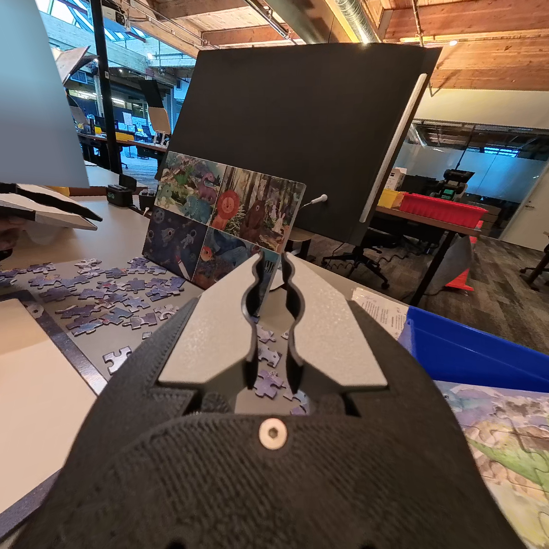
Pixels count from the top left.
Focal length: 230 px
**From the camera, how far is point <154, 121>?
[A] 254cm [B] 123cm [C] 60cm**
[A]

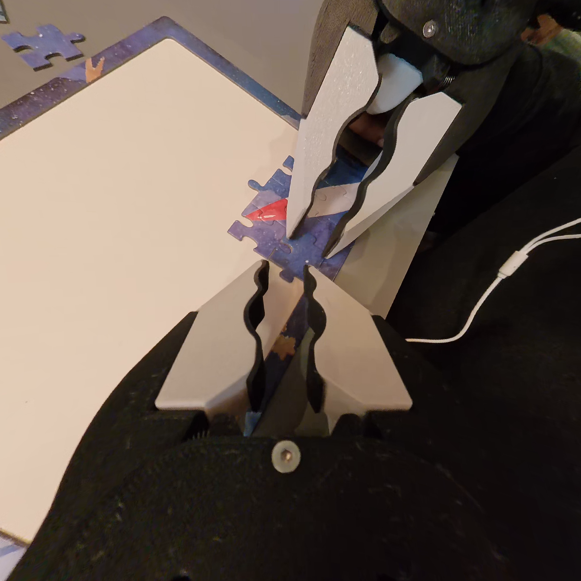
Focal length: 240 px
**From the camera, how far is point <253, 172>?
[A] 9cm [B] 17cm**
[B]

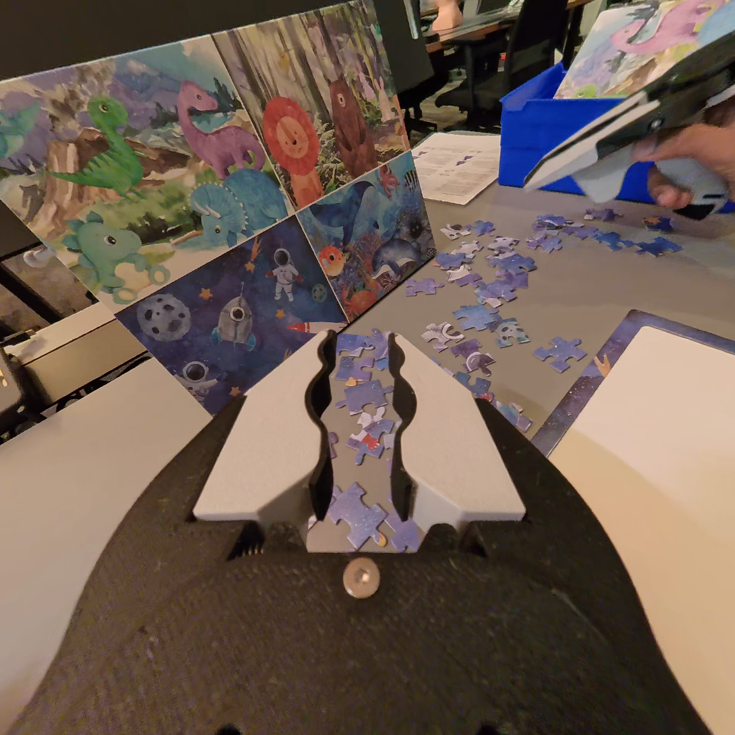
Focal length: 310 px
**From the camera, how far is point <588, 475>?
[A] 11cm [B] 19cm**
[B]

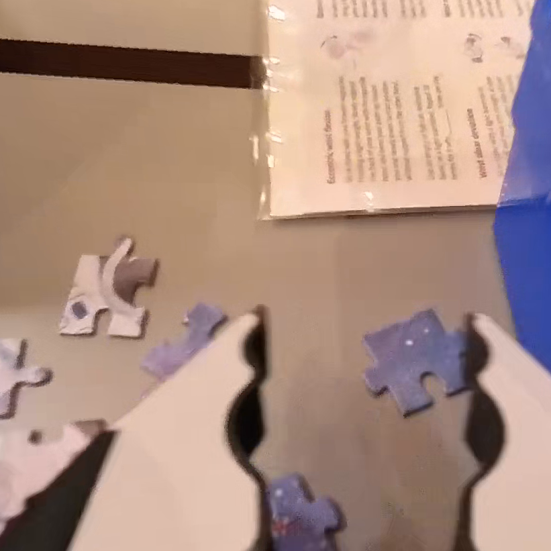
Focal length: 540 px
**From the camera, how far is point <133, 421>?
[A] 19cm [B] 40cm [C] 10cm [D] 81cm**
[C]

